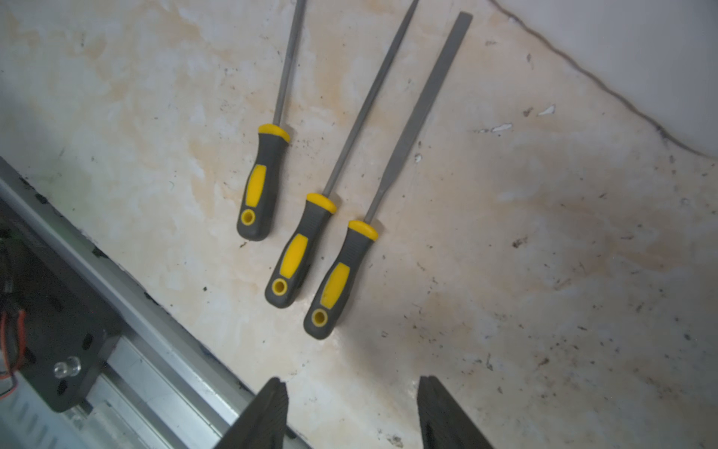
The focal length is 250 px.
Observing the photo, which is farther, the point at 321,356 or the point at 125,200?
the point at 125,200

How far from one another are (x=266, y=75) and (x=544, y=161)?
0.159 metres

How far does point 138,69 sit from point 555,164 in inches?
10.26

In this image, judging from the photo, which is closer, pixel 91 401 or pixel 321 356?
pixel 321 356

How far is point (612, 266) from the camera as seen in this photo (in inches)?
4.57

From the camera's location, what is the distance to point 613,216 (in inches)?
4.59

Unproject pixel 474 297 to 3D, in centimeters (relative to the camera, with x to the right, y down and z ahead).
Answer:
(6.0, 3.0, 12.7)

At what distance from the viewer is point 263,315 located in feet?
0.485

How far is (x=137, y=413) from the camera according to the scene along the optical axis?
6.24 inches

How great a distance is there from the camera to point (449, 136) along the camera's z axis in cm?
13.1

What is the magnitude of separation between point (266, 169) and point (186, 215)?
67 millimetres

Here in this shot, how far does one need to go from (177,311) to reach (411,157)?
16.7 centimetres

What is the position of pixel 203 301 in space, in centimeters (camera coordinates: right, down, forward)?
(-9.4, 3.9, 15.7)

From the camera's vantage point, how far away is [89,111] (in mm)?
178

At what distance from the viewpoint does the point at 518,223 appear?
12.4 centimetres

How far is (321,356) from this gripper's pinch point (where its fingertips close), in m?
0.050

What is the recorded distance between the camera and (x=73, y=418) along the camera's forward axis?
6.43 inches

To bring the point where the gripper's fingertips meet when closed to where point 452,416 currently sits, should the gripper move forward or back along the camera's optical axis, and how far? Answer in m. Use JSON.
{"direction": "back", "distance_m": 0.025}

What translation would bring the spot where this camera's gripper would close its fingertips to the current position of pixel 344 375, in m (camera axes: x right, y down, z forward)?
(-0.006, 0.022, 0.042)

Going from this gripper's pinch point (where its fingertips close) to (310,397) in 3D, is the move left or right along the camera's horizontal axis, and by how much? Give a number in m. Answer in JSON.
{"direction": "left", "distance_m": 0.025}

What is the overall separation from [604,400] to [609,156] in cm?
10.5

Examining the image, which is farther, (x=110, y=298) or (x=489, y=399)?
(x=110, y=298)

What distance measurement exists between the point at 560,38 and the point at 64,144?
1.039 ft

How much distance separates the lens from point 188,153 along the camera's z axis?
0.161 m

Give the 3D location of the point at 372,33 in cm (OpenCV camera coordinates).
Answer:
(1.0, -10.4, 14.1)
